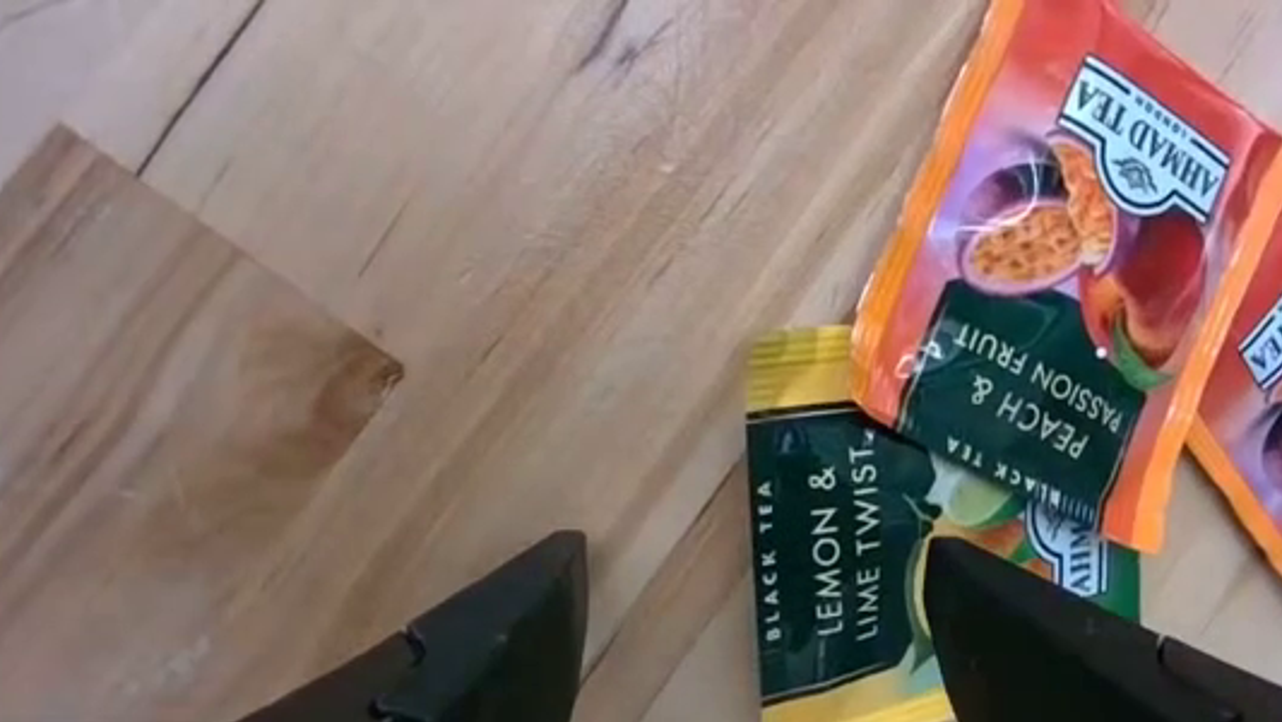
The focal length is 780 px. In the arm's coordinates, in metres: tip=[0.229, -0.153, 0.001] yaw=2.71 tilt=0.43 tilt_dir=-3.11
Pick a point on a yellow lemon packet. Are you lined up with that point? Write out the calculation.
Yellow lemon packet: pixel (852, 602)
Going straight down, the gripper lands at: (771, 575)
Offset right in the image ≈ 0.012 m
Offset up in the image ≈ -0.005 m
Image right, in the arm's axes = (cos(yaw), sin(yaw)) = (cos(2.71), sin(2.71)) = (-0.908, 0.418)
Image up, in the arm's axes = (-sin(yaw), cos(yaw)) = (-0.418, -0.908)
Move = offset right · image right + offset up · image up = 0.012 · (-0.908, 0.418) + (-0.005) · (-0.418, -0.908) = (-0.009, 0.010) m
Goal = tip + move = (0.229, -0.153) + (-0.009, 0.010) = (0.220, -0.143) m
Length of the move = √((-0.009)² + 0.010²) = 0.013 m
Lined up (within 0.02 m)? 0.013 < 0.02, so yes
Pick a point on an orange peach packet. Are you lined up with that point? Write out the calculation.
Orange peach packet: pixel (1057, 265)
Going straight down, the gripper lands at: (771, 575)
Offset right in the image ≈ 0.045 m
Offset up in the image ≈ 0.043 m
Image right, in the arm's axes = (cos(yaw), sin(yaw)) = (cos(2.71), sin(2.71)) = (-0.908, 0.418)
Image up, in the arm's axes = (-sin(yaw), cos(yaw)) = (-0.418, -0.908)
Move = offset right · image right + offset up · image up = 0.045 · (-0.908, 0.418) + 0.043 · (-0.418, -0.908) = (-0.059, -0.020) m
Goal = tip + move = (0.229, -0.153) + (-0.059, -0.020) = (0.170, -0.173) m
Length of the move = √((-0.059)² + (-0.020)²) = 0.062 m
Lined up (within 0.02 m)? 0.062 ≥ 0.02, so no
